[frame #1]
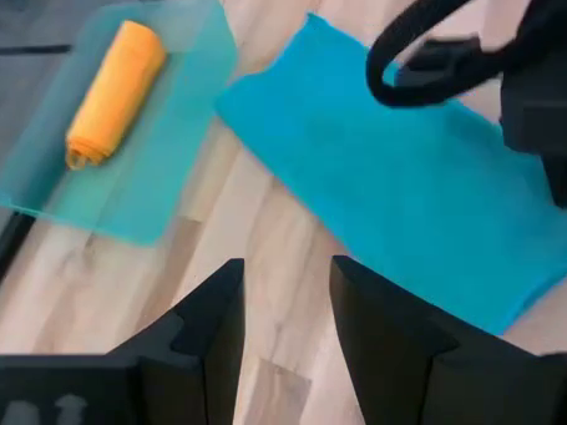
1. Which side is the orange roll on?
left
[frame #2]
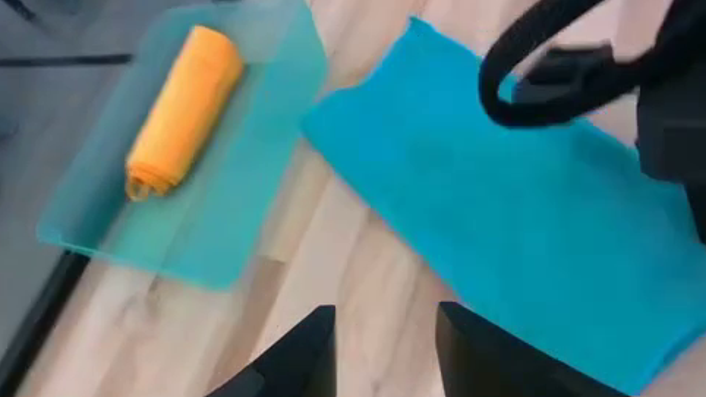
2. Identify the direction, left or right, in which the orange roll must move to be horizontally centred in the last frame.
right
